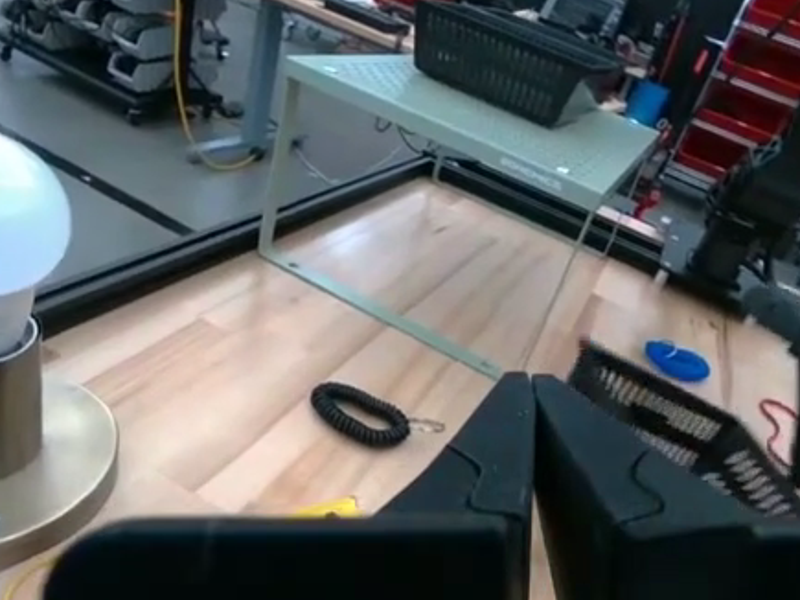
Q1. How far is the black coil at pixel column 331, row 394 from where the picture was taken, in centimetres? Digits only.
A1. 35.2

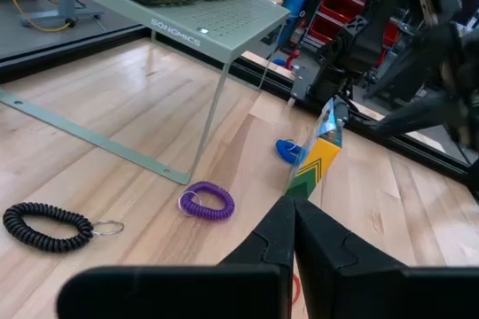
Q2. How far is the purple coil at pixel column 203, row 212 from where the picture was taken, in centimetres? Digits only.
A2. 27.9

